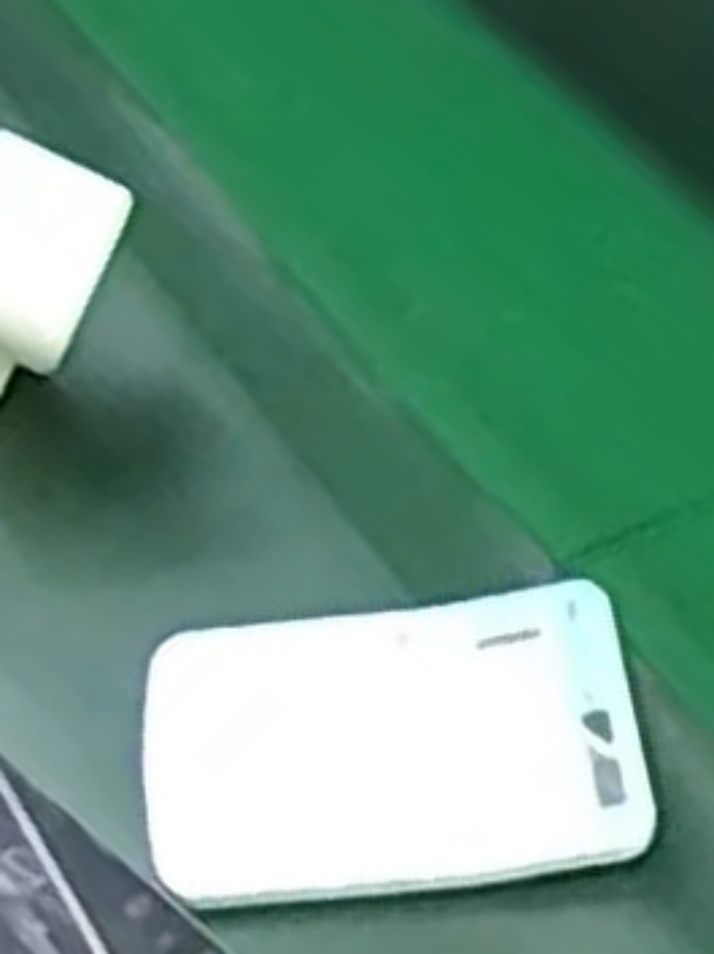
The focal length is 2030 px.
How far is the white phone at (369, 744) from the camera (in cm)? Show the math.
Edges: (143, 790), (640, 724)
Physical size across the line of sight ~ 12.1 cm
Size in the image = sqrt((640 - 143)**2 + (790 - 724)**2) = 501 px
Distance = focal length * physical size / size in the image = 2030 * 12.1 / 501 = 49.0 cm
